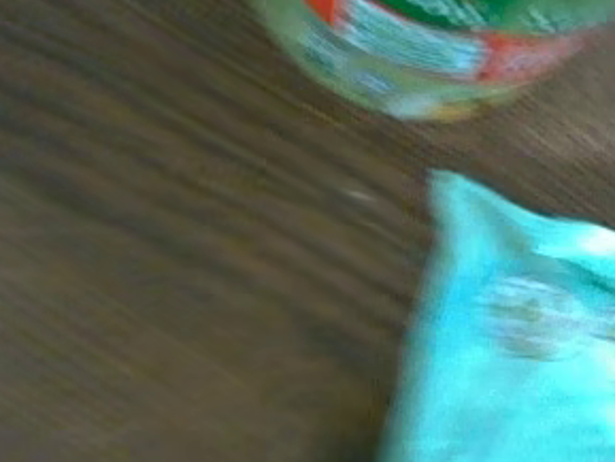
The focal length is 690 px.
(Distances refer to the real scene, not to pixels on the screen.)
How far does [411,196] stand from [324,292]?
2.6cm

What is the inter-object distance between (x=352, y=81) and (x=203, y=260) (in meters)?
0.041

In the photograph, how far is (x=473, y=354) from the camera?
0.387 feet

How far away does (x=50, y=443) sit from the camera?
115 mm

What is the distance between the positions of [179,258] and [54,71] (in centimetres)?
3.9

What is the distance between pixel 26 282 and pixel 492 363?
0.260 feet

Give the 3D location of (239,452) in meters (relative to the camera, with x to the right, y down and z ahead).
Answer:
(-0.011, 0.038, 0.120)

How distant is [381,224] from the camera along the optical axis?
132 mm

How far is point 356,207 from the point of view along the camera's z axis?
132mm

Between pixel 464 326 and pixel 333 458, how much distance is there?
0.109 ft

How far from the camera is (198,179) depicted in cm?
12.8

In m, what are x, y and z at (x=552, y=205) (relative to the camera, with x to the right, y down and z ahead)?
(0.051, -0.005, 0.139)

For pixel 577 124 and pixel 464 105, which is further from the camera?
pixel 577 124

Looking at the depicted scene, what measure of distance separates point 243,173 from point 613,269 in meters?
0.070

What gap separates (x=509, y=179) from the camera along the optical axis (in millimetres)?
139

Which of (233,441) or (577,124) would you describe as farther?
(577,124)

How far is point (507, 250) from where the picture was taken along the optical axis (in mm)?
125

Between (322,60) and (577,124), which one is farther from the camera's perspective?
(577,124)

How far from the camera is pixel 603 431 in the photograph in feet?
0.367

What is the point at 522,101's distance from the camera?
0.471ft

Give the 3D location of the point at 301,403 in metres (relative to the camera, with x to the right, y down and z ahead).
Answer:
(-0.001, 0.031, 0.123)
